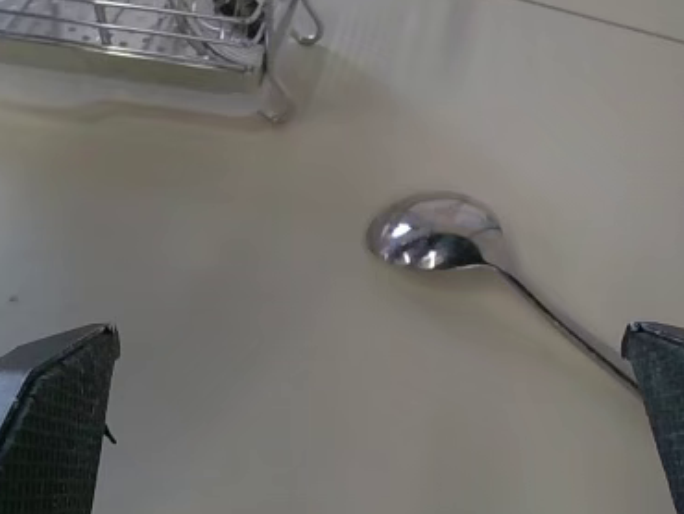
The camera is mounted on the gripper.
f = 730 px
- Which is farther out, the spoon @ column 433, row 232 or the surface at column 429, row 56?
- the surface at column 429, row 56
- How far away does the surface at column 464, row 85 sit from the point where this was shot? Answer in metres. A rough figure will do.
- approx. 0.33 m
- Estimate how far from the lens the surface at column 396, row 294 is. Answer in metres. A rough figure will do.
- approx. 0.25 m
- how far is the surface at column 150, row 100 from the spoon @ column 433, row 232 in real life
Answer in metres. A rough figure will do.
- approx. 0.14 m
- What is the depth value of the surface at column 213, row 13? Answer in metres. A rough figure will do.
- approx. 0.30 m
